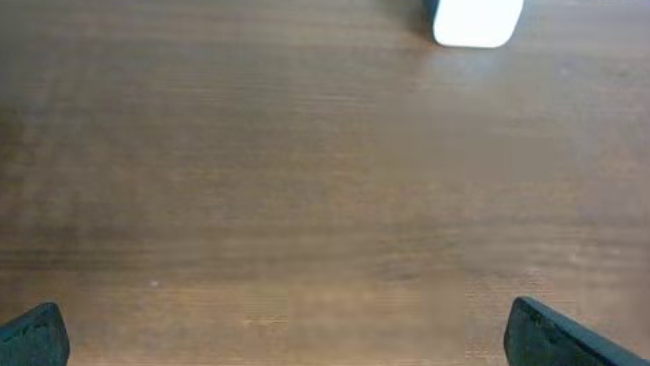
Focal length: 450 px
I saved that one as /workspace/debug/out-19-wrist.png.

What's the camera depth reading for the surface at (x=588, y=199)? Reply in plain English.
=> The camera depth at the surface at (x=588, y=199) is 38.7 cm.
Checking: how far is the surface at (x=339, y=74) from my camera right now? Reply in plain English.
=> Along the camera's viewing axis, the surface at (x=339, y=74) is 45.2 cm out.
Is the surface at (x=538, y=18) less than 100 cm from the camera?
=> yes
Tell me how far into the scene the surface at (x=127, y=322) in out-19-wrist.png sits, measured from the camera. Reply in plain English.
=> The surface at (x=127, y=322) in out-19-wrist.png sits 27.3 cm from the camera.
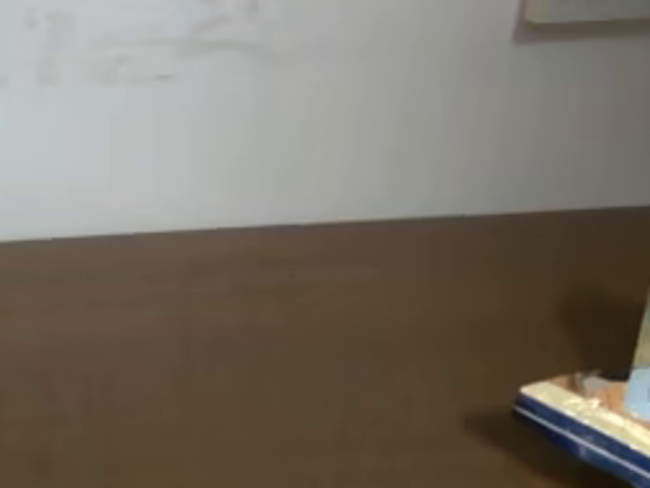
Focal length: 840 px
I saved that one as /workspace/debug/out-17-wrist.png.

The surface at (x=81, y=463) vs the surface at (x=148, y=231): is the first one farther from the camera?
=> no
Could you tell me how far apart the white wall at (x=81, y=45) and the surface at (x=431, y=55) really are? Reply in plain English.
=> Measured point to point, the white wall at (x=81, y=45) and the surface at (x=431, y=55) are 24.5 cm apart.
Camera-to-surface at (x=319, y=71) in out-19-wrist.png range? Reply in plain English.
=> Looking through the camera, the surface at (x=319, y=71) in out-19-wrist.png is about 45.1 cm away.
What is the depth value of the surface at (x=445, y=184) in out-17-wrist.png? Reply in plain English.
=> The z-distance from the camera to the surface at (x=445, y=184) in out-17-wrist.png is 68.1 cm.
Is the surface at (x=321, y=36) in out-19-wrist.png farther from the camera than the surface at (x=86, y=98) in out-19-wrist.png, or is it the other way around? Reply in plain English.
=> Between the surface at (x=321, y=36) in out-19-wrist.png and the surface at (x=86, y=98) in out-19-wrist.png, the greater distance from the camera belongs to the surface at (x=321, y=36) in out-19-wrist.png.
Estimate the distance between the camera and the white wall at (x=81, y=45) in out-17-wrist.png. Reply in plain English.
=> From the look of it, the white wall at (x=81, y=45) in out-17-wrist.png is 55.8 cm from the camera.
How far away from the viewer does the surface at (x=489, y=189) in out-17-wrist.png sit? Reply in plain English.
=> The surface at (x=489, y=189) in out-17-wrist.png is at a depth of 69.3 cm.
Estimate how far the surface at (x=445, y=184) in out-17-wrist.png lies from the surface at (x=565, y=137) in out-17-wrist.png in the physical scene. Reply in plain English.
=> Measured point to point, the surface at (x=565, y=137) in out-17-wrist.png and the surface at (x=445, y=184) in out-17-wrist.png are 9.3 cm apart.
